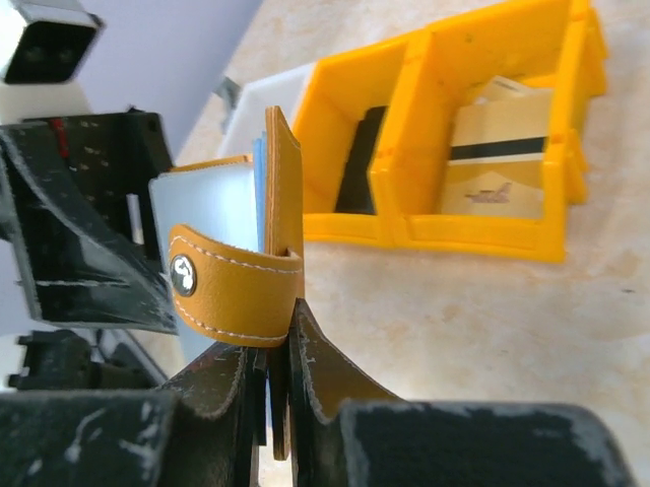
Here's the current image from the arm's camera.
Pixel (343, 96) appears at a camera distance of 461 millimeters.
The depth at pixel (309, 386) is 77 millimeters.
Pixel (133, 31) lies at a distance from pixel (26, 363) of about 566 millimeters.
Pixel (133, 31) has a depth from the camera of 719 millimeters.
Pixel (26, 363) appears at a camera distance of 427 millimeters.
Pixel (403, 153) is at a depth of 339 millimeters.
Measured from the camera, the closer of pixel (10, 283) and pixel (483, 288) is pixel (483, 288).
